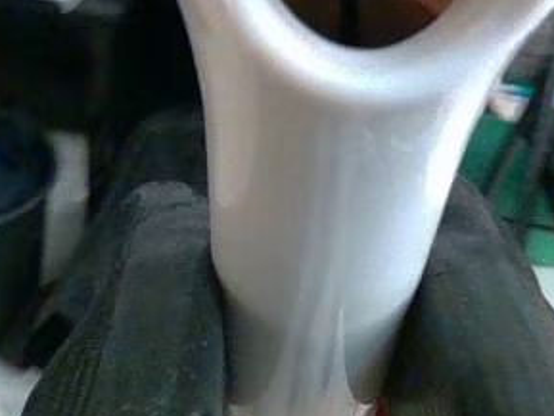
Seen from the camera, the spot at pixel x=541, y=163 lies at a depth of 93 centimeters.
The spot at pixel x=457, y=296 is at a depth of 7 centimeters.
Checking the spot at pixel x=131, y=150 against the spot at pixel x=497, y=261, the farther from the camera turns out to be the spot at pixel x=131, y=150.
Seen from the camera, the spot at pixel x=161, y=198 lies at a depth of 9 centimeters.
The spot at pixel x=144, y=171 sits 103 centimeters from the camera.
